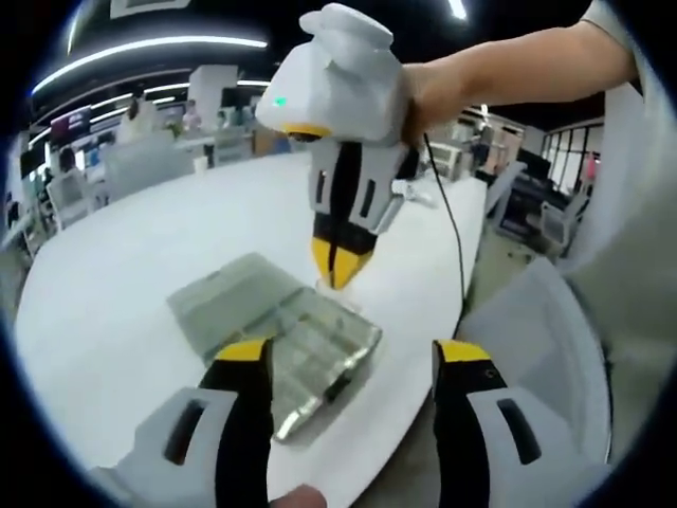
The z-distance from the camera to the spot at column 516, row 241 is 2.40 m.
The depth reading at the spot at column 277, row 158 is 1.19 m.
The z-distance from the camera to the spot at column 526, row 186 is 2.18 m.
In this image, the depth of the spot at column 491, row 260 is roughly 1.94 m.
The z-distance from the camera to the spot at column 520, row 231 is 2.34 m.
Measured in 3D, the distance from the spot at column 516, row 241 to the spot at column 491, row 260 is 0.96 m.
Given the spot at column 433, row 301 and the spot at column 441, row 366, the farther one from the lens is the spot at column 433, row 301.
